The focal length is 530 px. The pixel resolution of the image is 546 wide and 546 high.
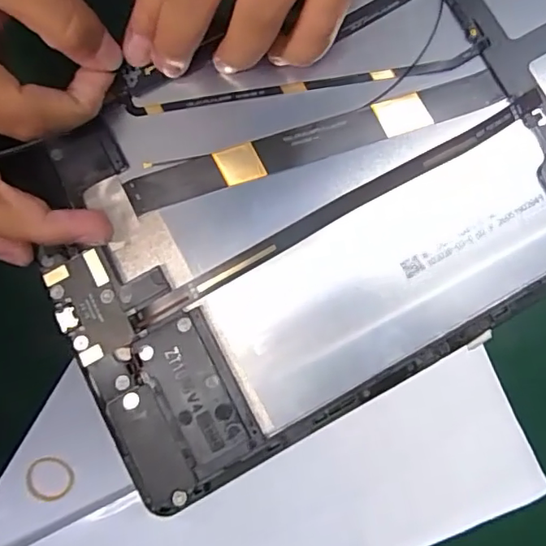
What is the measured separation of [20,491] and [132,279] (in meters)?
0.12

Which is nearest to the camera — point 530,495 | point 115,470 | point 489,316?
point 489,316

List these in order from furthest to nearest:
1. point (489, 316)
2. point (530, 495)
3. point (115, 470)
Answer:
point (115, 470), point (530, 495), point (489, 316)

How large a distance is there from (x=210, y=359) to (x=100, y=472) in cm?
9.9

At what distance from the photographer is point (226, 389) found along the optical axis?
0.20 metres

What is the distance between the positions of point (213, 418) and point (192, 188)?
81mm

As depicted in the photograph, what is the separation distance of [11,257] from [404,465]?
0.18 metres

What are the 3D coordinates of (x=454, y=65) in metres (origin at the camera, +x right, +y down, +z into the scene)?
(0.070, -0.080, 0.188)

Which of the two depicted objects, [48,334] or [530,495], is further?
[48,334]

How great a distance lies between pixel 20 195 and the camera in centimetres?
18.2

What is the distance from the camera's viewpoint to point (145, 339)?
0.655 ft

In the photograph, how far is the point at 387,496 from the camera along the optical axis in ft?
0.81

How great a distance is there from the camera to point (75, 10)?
0.17 meters

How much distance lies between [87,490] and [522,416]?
7.56 inches

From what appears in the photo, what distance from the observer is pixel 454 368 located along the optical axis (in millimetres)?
240

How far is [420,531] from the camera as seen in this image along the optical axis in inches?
9.50

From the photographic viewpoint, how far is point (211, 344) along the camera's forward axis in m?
0.20

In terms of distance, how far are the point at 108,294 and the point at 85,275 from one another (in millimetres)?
11

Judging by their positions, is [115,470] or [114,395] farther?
[115,470]

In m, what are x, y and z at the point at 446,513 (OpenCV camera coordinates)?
(0.075, 0.100, 0.240)

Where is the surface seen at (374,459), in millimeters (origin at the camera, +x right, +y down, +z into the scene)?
(46, 80, 248)

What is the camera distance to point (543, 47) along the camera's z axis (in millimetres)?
181
